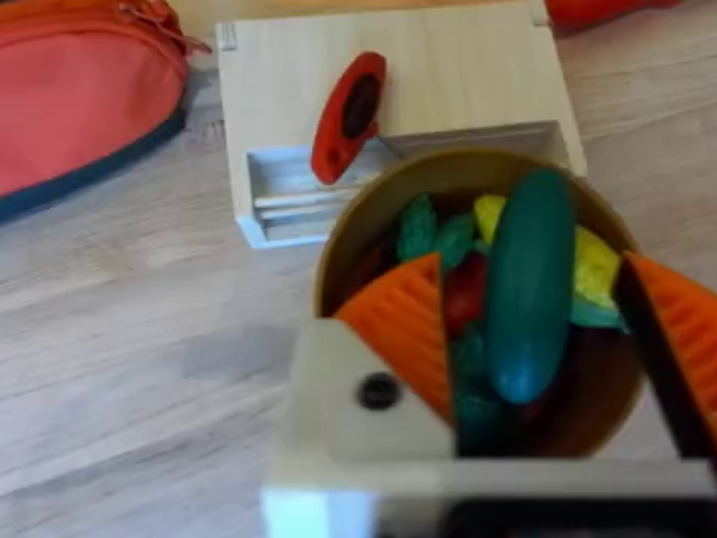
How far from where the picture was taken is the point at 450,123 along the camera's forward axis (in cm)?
30.9

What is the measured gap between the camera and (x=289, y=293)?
0.33 metres

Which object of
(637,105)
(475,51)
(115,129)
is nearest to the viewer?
(115,129)

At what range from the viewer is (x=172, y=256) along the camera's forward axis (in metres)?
0.33

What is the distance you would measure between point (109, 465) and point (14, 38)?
21.5 centimetres

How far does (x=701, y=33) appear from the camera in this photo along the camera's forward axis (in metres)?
0.41

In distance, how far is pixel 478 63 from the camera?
0.32 meters

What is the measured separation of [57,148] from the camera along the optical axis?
11.28 inches

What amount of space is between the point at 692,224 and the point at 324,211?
24.4 centimetres

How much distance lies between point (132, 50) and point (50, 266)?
0.436ft

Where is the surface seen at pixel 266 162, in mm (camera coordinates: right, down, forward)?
(-50, -59, 305)

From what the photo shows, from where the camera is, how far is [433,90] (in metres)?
0.32

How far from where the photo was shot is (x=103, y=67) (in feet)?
0.95

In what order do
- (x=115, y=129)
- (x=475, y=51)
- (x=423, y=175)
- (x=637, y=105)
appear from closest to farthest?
(x=423, y=175) → (x=115, y=129) → (x=475, y=51) → (x=637, y=105)

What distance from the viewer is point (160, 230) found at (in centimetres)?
33.8

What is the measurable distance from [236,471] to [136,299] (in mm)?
114

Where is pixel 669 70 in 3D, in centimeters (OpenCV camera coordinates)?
(23.5, -14.9, 39.7)

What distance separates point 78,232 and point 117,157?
1.98 inches

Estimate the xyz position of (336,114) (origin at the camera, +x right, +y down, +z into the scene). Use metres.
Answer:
(-0.011, -0.079, 0.280)

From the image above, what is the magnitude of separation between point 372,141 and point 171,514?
0.729 ft

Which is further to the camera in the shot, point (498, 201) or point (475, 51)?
point (475, 51)

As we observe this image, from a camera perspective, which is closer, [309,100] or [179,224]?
[309,100]

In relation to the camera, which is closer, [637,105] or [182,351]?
[182,351]
